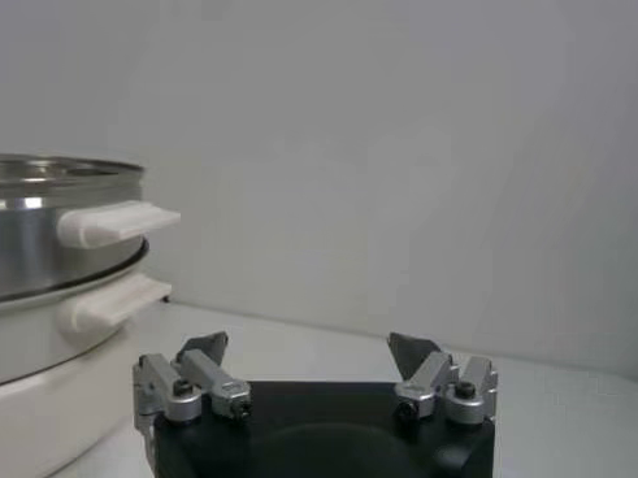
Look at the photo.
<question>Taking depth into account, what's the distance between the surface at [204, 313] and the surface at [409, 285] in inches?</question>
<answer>~11.5 inches</answer>
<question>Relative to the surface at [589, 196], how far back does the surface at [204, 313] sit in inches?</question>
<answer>~4.0 inches</answer>
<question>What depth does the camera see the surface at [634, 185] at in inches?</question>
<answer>~19.4 inches</answer>
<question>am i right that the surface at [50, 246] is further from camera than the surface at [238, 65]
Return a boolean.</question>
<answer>False</answer>
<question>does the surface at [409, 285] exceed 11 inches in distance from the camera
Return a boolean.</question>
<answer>True</answer>
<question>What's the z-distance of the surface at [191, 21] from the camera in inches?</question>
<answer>~22.0 inches</answer>
